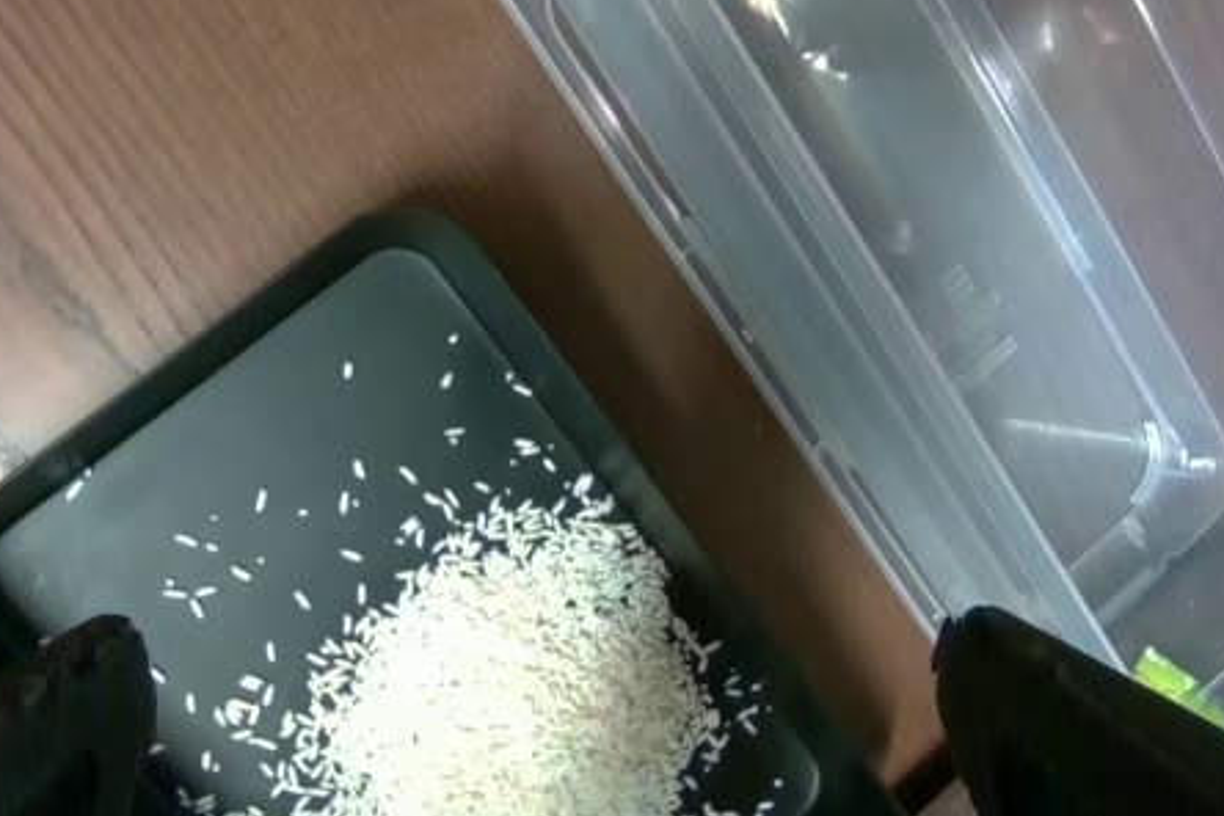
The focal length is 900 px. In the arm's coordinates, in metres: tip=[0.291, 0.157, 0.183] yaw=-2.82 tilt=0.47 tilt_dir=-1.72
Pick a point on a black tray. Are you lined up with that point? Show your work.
Black tray: at (56, 552)
Going straight down, the gripper lands at: (396, 428)
Error right in the image ≈ -0.098 m
Error up in the image ≈ -0.036 m
Image right, in the arm's axes = (cos(yaw), sin(yaw)) = (cos(-2.82), sin(-2.82)) = (-0.949, -0.316)
Image up, in the arm's axes = (-sin(yaw), cos(yaw)) = (0.316, -0.949)
Move = error right * image right + error up * image up = -0.098 * (-0.949, -0.316) + (-0.036) * (0.316, -0.949) = (0.082, 0.065) m
Target = tip + move = (0.291, 0.157) + (0.082, 0.065) = (0.373, 0.222) m
Length of the move = sqrt(0.082^2 + 0.065^2) = 0.105 m
Lined up (within 0.02 m)? 0.105 >= 0.02, so no
